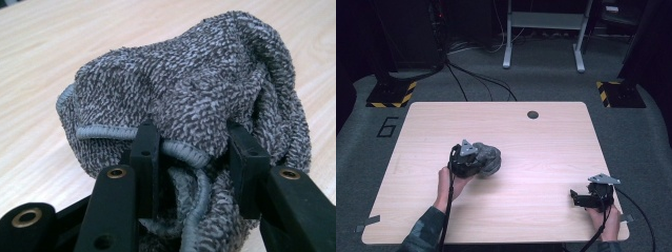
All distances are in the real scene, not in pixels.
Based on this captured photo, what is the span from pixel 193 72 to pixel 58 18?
29.4 centimetres

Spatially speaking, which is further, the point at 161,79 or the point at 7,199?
the point at 7,199

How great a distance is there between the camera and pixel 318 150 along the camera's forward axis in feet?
0.626

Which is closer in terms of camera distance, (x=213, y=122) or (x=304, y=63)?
(x=213, y=122)

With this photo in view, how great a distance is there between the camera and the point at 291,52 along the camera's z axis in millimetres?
259

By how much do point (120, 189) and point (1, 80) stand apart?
25.8 cm

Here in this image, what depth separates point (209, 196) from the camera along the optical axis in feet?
0.273

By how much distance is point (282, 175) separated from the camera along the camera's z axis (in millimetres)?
69

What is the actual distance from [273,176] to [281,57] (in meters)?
0.064

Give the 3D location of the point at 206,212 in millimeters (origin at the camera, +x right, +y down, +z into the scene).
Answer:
(13, 30, 79)

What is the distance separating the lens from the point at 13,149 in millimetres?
201

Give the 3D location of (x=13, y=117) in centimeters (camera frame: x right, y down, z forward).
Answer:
(-14.8, -0.8, 22.0)

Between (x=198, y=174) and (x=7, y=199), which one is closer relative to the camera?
(x=198, y=174)

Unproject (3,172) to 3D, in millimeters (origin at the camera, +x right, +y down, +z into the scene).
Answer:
(-137, 39, 189)

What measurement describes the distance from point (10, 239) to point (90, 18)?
316 mm

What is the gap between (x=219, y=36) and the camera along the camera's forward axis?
3.97 inches

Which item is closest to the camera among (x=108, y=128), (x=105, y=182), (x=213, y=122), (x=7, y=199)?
(x=105, y=182)

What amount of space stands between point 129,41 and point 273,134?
22.7 centimetres

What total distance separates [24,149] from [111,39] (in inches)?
6.33

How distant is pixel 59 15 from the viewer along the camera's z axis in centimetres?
31.5

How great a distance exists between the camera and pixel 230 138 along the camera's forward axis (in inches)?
3.41

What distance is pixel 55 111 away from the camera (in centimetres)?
22.2

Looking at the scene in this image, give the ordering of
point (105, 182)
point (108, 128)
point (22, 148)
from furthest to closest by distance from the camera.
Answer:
point (22, 148) → point (108, 128) → point (105, 182)
